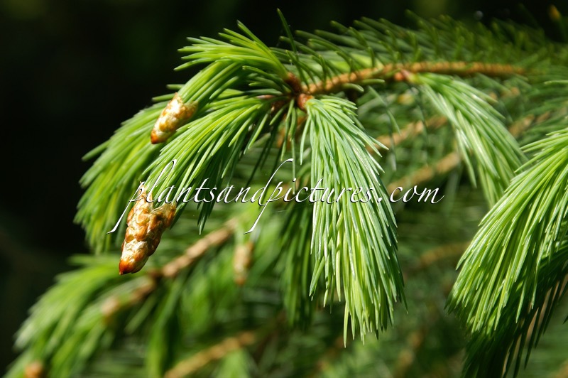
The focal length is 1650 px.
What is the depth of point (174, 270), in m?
0.636
